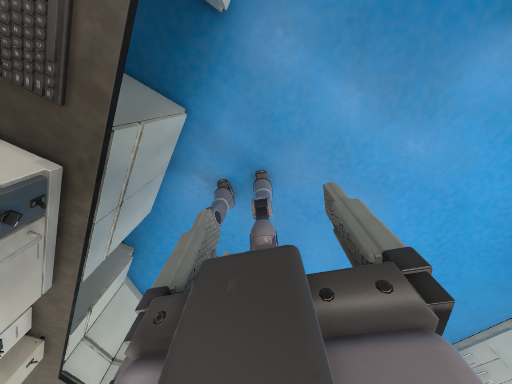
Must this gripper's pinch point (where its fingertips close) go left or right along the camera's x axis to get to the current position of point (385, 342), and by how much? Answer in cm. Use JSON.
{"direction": "right", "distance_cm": 2.2}

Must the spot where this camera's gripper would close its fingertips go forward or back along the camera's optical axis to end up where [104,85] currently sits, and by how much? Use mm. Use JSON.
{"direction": "forward", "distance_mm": 258}

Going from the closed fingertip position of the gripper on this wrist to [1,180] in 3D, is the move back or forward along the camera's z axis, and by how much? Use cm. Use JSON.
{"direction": "forward", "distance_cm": 22.8}

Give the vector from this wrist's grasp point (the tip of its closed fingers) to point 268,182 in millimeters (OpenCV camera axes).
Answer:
(76, -81, 1096)

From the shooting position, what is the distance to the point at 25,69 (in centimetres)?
38.5

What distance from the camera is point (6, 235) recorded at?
1.444ft

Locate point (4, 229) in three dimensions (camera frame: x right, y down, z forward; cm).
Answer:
(-57.6, 8.6, 41.7)

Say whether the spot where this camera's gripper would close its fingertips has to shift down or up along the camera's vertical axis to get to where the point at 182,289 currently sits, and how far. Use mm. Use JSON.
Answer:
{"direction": "down", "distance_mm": 34}

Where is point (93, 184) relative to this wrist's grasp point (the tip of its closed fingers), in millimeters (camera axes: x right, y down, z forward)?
(-485, -38, 375)

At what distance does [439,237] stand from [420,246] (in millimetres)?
162

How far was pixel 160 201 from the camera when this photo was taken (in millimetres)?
1492

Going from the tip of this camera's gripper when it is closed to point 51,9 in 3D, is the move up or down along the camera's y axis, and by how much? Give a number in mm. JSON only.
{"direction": "up", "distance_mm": 358}

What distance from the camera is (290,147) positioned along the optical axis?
126.8 cm

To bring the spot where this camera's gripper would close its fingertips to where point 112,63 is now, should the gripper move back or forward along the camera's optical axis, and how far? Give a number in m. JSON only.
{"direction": "forward", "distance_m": 0.239}

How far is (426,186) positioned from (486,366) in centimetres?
255.8

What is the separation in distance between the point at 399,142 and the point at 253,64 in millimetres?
1083

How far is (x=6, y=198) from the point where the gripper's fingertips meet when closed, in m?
0.59

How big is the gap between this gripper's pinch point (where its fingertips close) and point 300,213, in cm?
141.8

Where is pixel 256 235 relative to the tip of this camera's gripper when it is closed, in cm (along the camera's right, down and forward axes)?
(-0.8, 16.7, 60.9)

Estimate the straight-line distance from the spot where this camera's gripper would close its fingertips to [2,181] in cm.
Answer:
59.3
